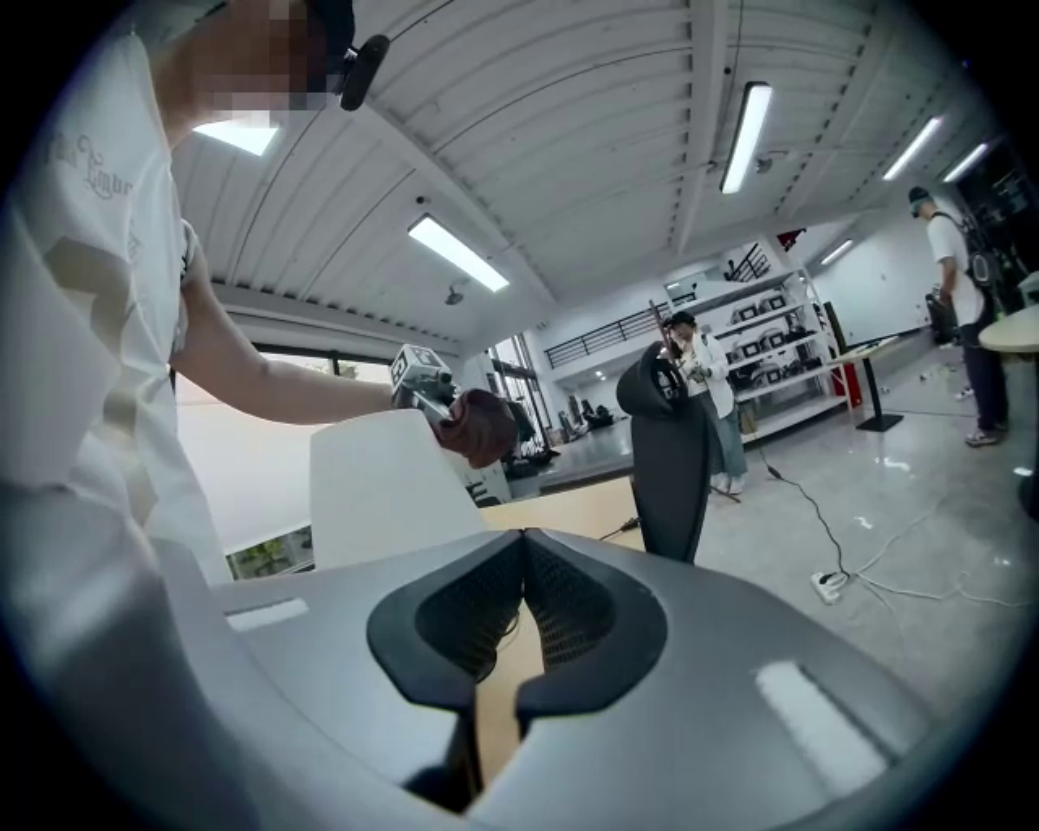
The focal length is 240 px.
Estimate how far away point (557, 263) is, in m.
2.727
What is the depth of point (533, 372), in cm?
496.3
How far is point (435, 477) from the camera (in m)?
0.240
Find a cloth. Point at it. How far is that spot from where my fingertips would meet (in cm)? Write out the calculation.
Where the fingertips would meet: pixel (508, 523), depth ≈ 10.7 cm
Cloth: pixel (481, 430), depth ≈ 29.9 cm
Ahead = object depth - fingertip depth = 29.9 - 10.7 = 19.2 cm
Right of the fingertips ≈ -4.5 cm
Down from the fingertips ≈ -2.5 cm
Distance = sqrt(ahead^2 + right^2 + down^2) = sqrt(19.2^2 + (-4.5)^2 + (-2.5)^2) = 19.9 cm
